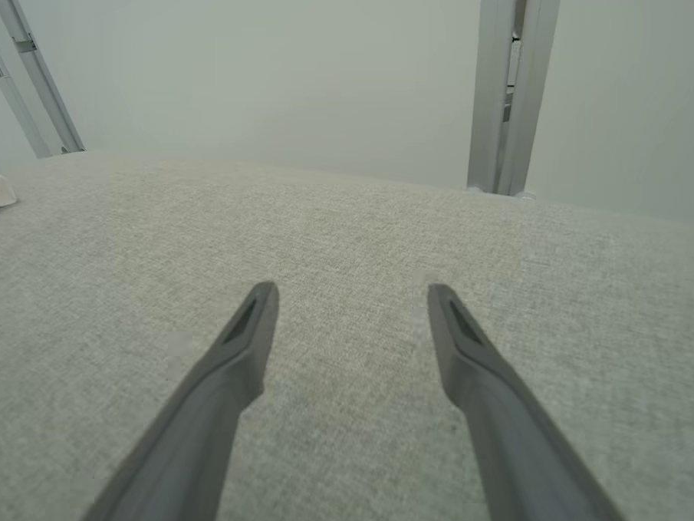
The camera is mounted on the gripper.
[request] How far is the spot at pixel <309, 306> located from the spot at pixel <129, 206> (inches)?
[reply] I'd say 6.8 in.
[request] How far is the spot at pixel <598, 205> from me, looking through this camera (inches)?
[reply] Depth: 18.5 in.
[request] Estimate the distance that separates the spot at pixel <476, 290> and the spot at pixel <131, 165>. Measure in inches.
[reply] 13.1 in or so.
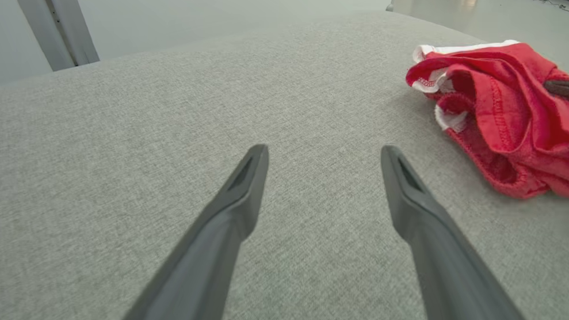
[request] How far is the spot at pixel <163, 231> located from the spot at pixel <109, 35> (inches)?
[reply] I'd say 21.5 in.
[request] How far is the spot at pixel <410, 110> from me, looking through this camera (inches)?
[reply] Depth: 9.2 in.
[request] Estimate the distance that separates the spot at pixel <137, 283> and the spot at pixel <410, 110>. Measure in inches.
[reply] 8.9 in or so.
